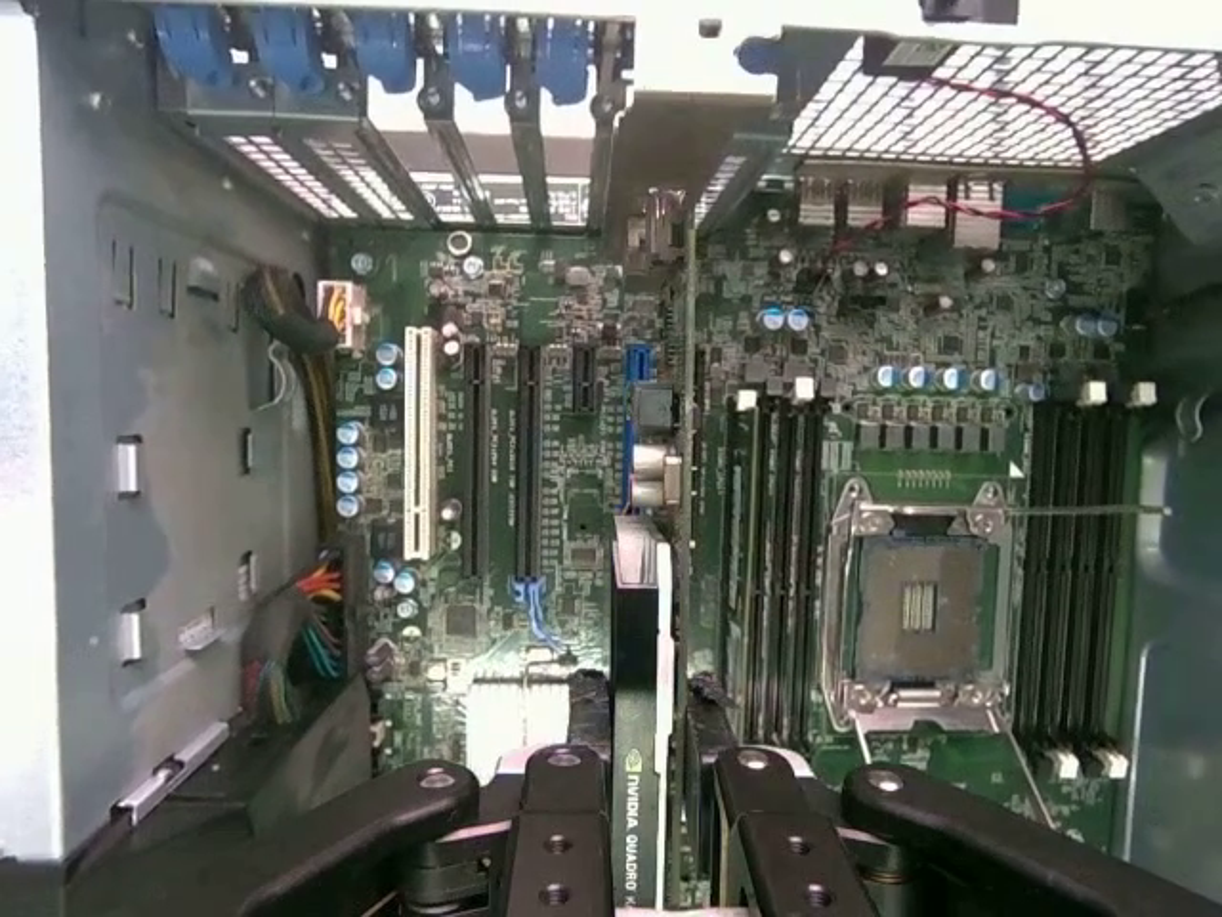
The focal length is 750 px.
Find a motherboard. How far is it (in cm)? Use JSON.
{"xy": [909, 402], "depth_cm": 29.6}
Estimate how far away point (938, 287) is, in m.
0.29
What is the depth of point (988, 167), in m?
0.25
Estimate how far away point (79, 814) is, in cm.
15.3
